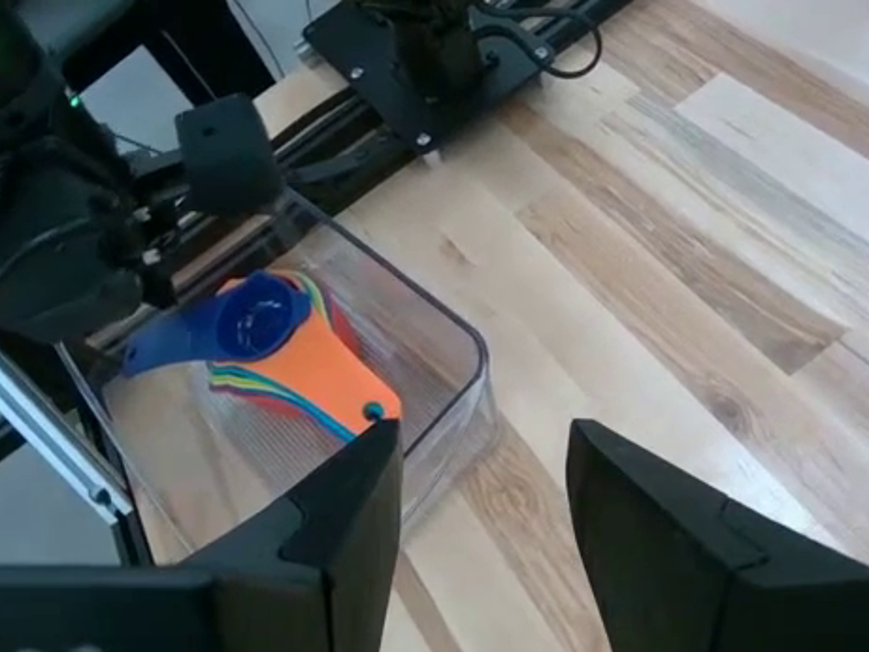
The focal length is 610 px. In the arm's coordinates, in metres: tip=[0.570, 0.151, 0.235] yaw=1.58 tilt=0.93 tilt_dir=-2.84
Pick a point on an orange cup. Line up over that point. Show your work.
Orange cup: at (328, 385)
Going straight down, the gripper lands at: (625, 598)
Gap right in the image: about -0.128 m
Gap up in the image: about 0.101 m
Image right, in the arm's axes = (cos(yaw), sin(yaw)) = (cos(1.58), sin(1.58)) = (-0.009, 1.000)
Image up, in the arm's axes = (-sin(yaw), cos(yaw)) = (-1.000, -0.009)
Move = gap right * image right + gap up * image up = -0.128 * (-0.009, 1.000) + 0.101 * (-1.000, -0.009) = (-0.100, -0.129) m
Goal = tip + move = (0.570, 0.151) + (-0.100, -0.129) = (0.470, 0.022) m
Length of the move = sqrt((-0.100)^2 + (-0.129)^2) = 0.163 m
Lined up to begin with (within 0.02 m)? 0.163 >= 0.02, so no
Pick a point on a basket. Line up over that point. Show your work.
Basket: at (451, 368)
Going straight down, the gripper lands at: (625, 598)
Gap right in the image: about -0.085 m
Gap up in the image: about 0.138 m
Image right, in the arm's axes = (cos(yaw), sin(yaw)) = (cos(1.58), sin(1.58)) = (-0.009, 1.000)
Image up, in the arm's axes = (-sin(yaw), cos(yaw)) = (-1.000, -0.009)
Move = gap right * image right + gap up * image up = -0.085 * (-0.009, 1.000) + 0.138 * (-1.000, -0.009) = (-0.137, -0.086) m
Goal = tip + move = (0.570, 0.151) + (-0.137, -0.086) = (0.433, 0.065) m
Length of the move = sqrt((-0.137)^2 + (-0.086)^2) = 0.162 m
Lined up to begin with (within 0.02 m)? 0.162 >= 0.02, so no
